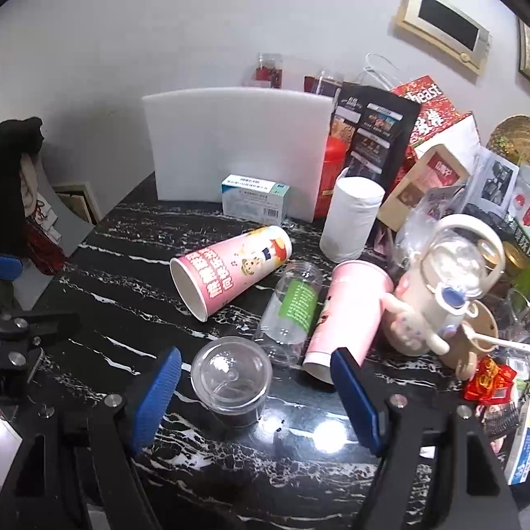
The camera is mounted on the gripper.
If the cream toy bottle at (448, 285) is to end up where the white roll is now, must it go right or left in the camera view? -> left
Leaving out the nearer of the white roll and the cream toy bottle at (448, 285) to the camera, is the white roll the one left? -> yes
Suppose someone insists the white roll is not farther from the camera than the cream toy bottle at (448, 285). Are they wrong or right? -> wrong
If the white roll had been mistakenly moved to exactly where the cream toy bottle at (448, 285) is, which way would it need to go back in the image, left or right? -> left
